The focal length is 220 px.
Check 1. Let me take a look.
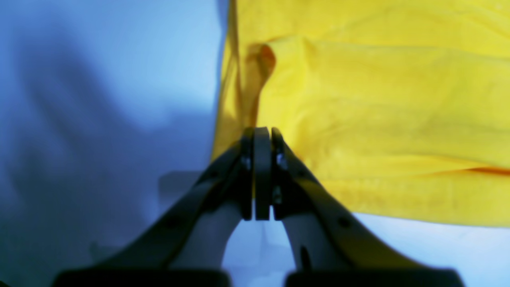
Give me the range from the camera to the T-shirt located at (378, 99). 15.6 cm
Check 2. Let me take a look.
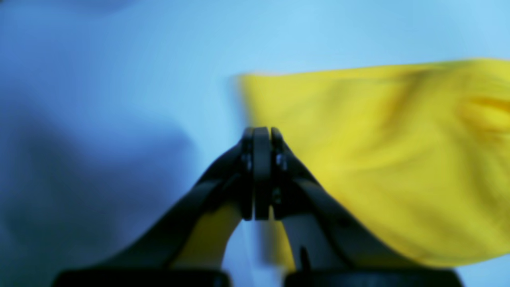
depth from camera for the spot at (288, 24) 22.8 cm
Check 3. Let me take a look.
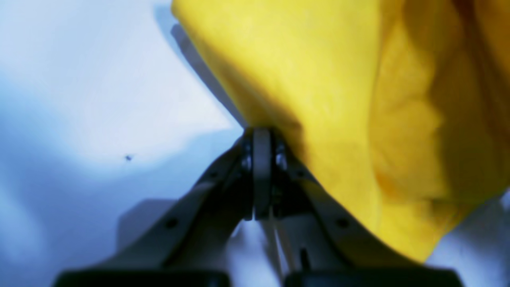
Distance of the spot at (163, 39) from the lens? 10.6 cm
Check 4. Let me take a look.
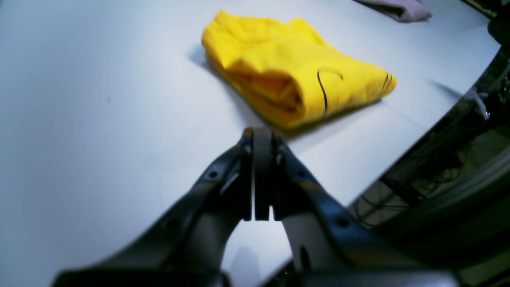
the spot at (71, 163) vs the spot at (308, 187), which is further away the spot at (71, 163)
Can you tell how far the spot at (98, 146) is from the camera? 18.3 cm
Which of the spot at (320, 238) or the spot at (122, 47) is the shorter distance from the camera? the spot at (320, 238)
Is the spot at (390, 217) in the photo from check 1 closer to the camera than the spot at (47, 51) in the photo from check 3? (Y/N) N
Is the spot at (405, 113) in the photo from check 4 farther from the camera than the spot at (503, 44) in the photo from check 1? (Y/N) Y
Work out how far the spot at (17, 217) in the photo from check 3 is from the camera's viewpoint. 9.3 cm
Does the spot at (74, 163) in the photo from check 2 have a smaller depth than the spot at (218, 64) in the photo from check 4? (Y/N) Y
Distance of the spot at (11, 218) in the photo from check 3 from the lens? 9.2 cm
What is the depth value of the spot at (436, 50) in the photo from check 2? 21.7 cm
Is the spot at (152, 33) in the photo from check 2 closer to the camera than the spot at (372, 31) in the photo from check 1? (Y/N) N
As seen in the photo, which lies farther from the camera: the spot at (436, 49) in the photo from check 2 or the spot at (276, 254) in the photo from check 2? the spot at (436, 49) in the photo from check 2
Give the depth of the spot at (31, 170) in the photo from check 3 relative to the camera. 9.5 cm
